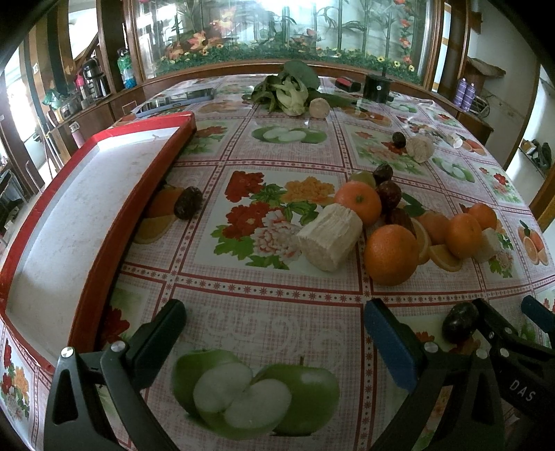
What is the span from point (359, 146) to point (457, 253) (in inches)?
6.15

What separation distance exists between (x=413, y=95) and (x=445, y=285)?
1367 mm

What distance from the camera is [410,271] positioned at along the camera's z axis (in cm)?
10.1

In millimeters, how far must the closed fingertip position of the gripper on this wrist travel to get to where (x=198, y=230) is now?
69

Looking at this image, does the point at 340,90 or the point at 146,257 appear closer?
the point at 146,257

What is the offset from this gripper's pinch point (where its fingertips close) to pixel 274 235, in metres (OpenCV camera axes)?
(0.000, -0.037, 0.011)

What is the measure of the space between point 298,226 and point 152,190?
0.12 metres

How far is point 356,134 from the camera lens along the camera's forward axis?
23.4 cm

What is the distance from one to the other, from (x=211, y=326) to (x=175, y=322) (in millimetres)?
21

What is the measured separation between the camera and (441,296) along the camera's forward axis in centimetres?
11.1

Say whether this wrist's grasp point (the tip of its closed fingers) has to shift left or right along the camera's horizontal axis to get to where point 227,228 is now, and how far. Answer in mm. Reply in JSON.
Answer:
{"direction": "left", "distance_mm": 32}

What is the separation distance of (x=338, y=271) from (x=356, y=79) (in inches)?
48.64

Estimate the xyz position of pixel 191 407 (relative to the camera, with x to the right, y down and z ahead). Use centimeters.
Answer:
(-4.2, 8.6, 7.7)

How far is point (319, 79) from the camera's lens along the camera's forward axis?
422 mm

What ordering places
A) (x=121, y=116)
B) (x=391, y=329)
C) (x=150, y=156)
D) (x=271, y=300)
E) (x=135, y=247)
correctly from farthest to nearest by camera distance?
(x=121, y=116) → (x=150, y=156) → (x=135, y=247) → (x=271, y=300) → (x=391, y=329)

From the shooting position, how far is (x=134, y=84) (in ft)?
2.79

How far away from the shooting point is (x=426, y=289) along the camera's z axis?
0.12m

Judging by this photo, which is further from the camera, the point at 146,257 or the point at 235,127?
the point at 235,127

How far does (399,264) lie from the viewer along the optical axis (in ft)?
0.33

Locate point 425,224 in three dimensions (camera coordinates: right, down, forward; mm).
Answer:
(129, -13, 149)

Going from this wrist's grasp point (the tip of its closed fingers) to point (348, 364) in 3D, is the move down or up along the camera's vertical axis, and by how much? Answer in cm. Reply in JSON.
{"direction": "down", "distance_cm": 3.1}

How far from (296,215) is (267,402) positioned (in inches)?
4.76

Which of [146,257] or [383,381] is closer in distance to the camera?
[383,381]

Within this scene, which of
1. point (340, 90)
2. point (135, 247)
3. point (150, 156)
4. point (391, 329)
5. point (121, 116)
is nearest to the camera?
point (391, 329)

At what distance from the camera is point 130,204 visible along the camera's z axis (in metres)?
0.13

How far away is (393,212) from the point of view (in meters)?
0.13

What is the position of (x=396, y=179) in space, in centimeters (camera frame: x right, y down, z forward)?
(12.2, -5.9, 18.2)
